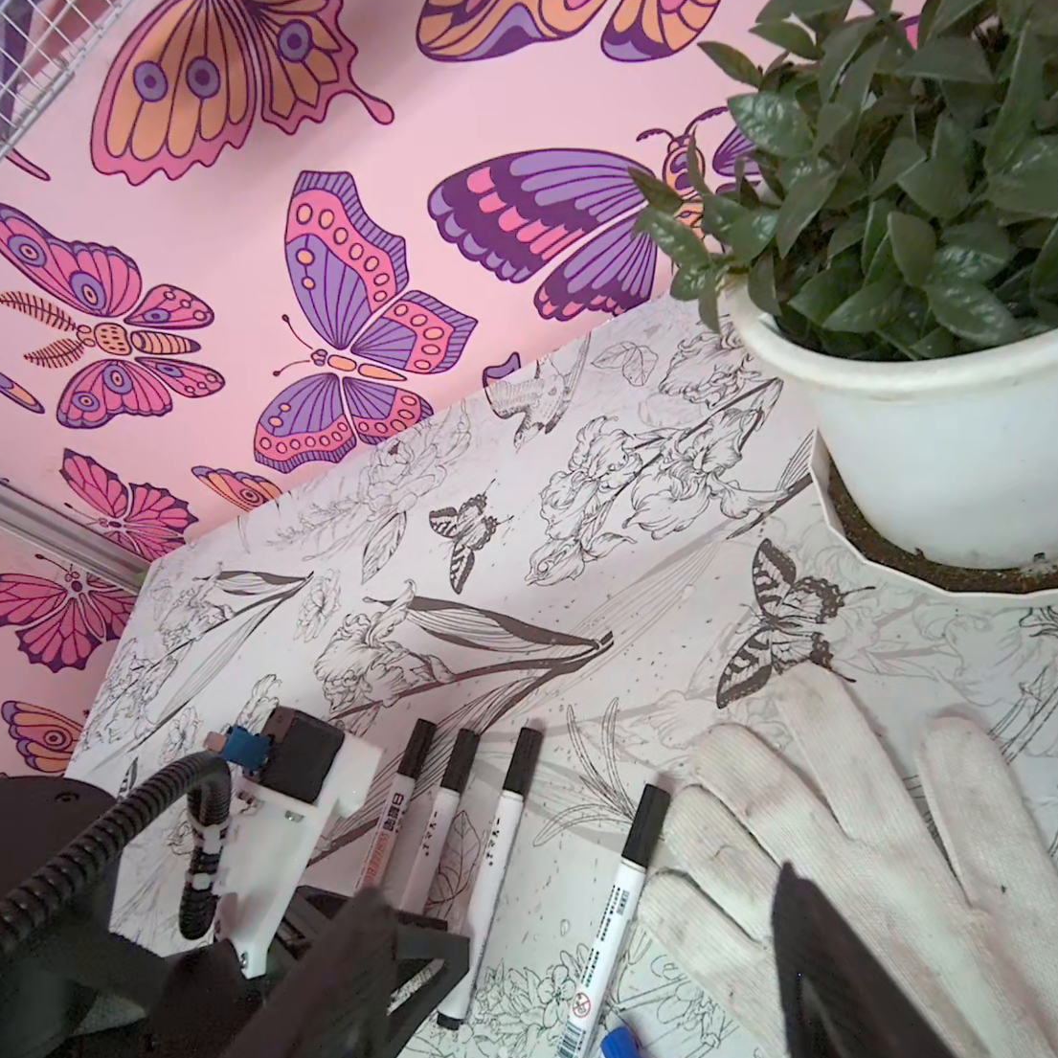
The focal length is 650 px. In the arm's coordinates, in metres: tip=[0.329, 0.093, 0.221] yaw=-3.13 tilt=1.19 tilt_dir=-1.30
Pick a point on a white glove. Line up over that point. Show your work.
White glove: at (852, 857)
Going straight down, the gripper lands at: (893, 1024)
Error right in the picture ≈ 0.000 m
Error up in the picture ≈ 0.051 m
Picture right, in the arm's axes = (cos(yaw), sin(yaw)) = (cos(-3.13), sin(-3.13)) = (-1.000, -0.012)
Picture up, in the arm's axes = (-sin(yaw), cos(yaw)) = (0.012, -1.000)
Move = error right · picture right + error up · picture up = 0.000 · (-1.000, -0.012) + 0.051 · (0.012, -1.000) = (0.001, -0.051) m
Goal = tip + move = (0.329, 0.093) + (0.001, -0.051) = (0.330, 0.042) m
Distance to move = √(0.001² + (-0.051)²) = 0.051 m
Lined up before moving (within 0.02 m)? 0.051 ≥ 0.02, so no
